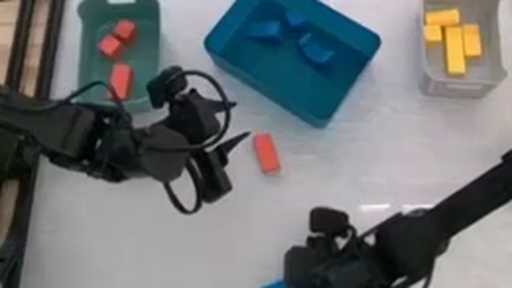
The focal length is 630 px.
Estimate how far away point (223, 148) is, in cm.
83.1
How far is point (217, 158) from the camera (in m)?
0.826
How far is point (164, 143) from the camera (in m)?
0.710
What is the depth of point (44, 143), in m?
0.713
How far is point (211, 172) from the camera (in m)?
0.805
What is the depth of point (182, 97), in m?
0.779
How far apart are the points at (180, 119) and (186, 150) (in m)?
0.042
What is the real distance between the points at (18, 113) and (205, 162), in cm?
24.5
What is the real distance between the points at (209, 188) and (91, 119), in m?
0.176
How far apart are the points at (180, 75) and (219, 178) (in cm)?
14.7
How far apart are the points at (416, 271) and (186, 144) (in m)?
0.313
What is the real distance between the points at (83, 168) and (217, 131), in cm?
16.4
